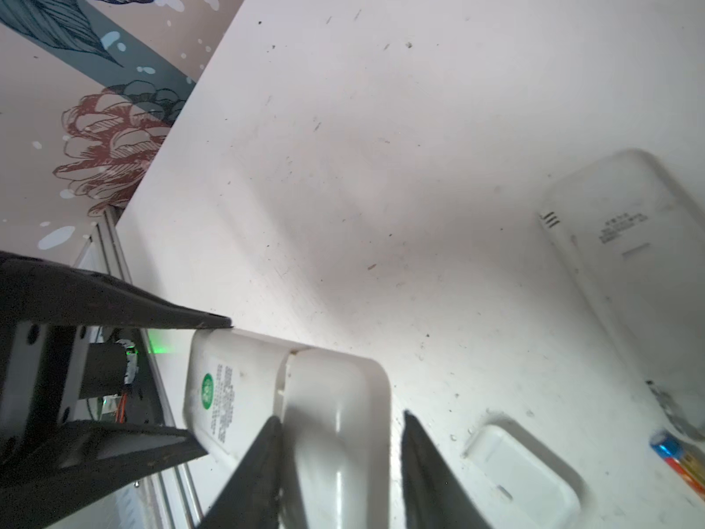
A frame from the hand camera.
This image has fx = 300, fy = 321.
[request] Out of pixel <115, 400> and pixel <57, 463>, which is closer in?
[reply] pixel <57, 463>
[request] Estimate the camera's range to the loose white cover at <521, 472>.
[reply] 17.5 centimeters
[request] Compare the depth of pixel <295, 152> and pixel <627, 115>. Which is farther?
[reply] pixel <295, 152>
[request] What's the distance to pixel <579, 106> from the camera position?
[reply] 19.5 centimeters
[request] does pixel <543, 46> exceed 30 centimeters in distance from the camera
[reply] nope
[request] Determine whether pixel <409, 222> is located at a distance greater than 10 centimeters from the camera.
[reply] yep
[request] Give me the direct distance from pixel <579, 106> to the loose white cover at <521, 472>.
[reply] 21.3 centimeters
